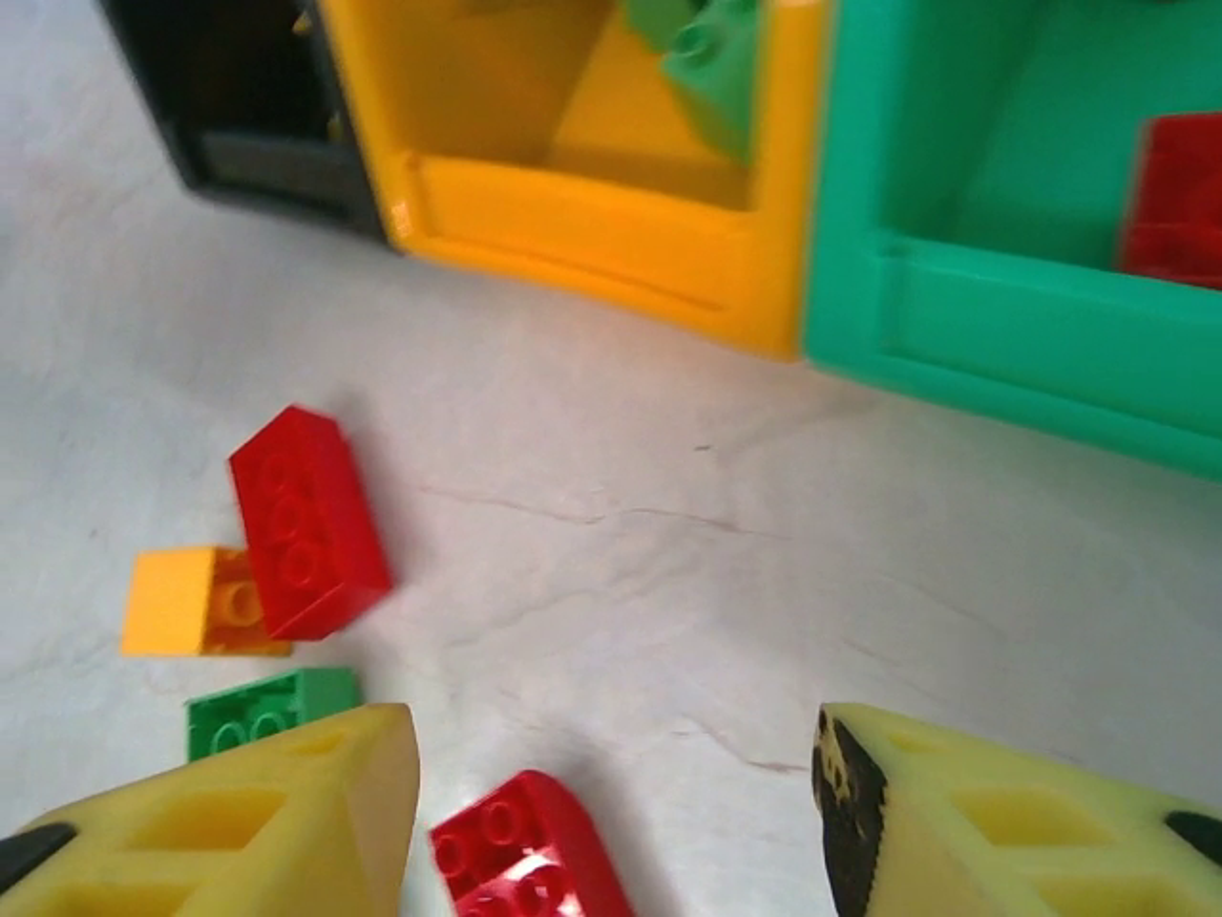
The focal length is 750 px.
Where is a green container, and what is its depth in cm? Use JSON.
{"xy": [986, 123], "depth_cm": 16.1}
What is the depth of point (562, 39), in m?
0.218
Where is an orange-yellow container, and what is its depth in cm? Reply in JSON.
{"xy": [531, 151], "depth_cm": 22.4}
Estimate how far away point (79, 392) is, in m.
0.335
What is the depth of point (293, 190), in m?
0.233
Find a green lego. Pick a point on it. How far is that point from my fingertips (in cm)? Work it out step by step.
Where the fingertips would meet: pixel (614, 744), depth ≈ 9.3 cm
Green lego: pixel (231, 717), depth ≈ 22.0 cm
Ahead = object depth - fingertip depth = 22.0 - 9.3 = 12.7 cm
Right of the fingertips ≈ -11.1 cm
Down from the fingertips ≈ 4.1 cm
Straight-line distance = √(ahead² + right² + down²) = √(12.7² + (-11.1)² + 4.1²) = 17.4 cm
